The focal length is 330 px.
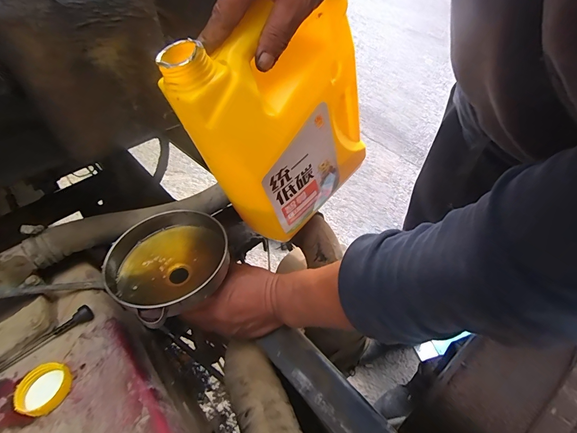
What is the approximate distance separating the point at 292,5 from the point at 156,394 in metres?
0.39

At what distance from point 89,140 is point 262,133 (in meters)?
0.21

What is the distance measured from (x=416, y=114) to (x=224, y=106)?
1.94 meters

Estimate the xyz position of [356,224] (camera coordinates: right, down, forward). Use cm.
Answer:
(31.2, 3.5, 153.3)

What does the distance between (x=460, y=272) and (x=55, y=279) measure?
0.47 metres

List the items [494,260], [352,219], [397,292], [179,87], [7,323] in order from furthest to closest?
[352,219]
[7,323]
[179,87]
[397,292]
[494,260]

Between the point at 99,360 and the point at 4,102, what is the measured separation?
0.30 metres

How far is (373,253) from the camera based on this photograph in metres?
0.30

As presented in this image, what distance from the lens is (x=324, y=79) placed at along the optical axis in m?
0.36

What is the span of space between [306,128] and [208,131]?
0.370 ft

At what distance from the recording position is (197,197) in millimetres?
522

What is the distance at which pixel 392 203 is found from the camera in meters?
1.54

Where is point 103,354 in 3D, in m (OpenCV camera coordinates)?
(-0.200, 0.149, 0.364)

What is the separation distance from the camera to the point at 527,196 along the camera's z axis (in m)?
0.20

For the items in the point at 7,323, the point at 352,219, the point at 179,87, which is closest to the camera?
the point at 179,87

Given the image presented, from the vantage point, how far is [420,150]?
1754 millimetres

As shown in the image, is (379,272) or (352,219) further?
(352,219)

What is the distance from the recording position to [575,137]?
0.959 ft

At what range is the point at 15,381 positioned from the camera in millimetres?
351

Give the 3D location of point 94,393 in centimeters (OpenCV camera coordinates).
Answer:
(-19.2, 17.5, 33.5)

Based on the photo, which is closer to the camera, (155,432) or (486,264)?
(486,264)

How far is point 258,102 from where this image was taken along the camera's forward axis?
32.5 centimetres

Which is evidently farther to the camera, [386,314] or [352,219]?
[352,219]
